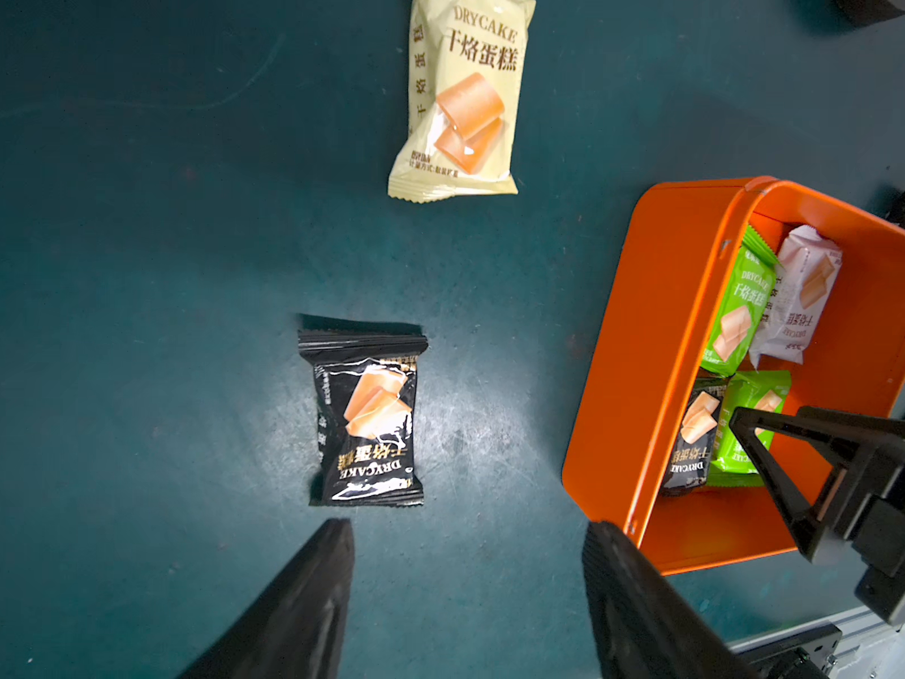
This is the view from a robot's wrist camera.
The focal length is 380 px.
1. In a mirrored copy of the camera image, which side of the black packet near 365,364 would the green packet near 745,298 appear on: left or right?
Left
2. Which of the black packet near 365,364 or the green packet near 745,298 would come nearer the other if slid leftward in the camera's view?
The green packet
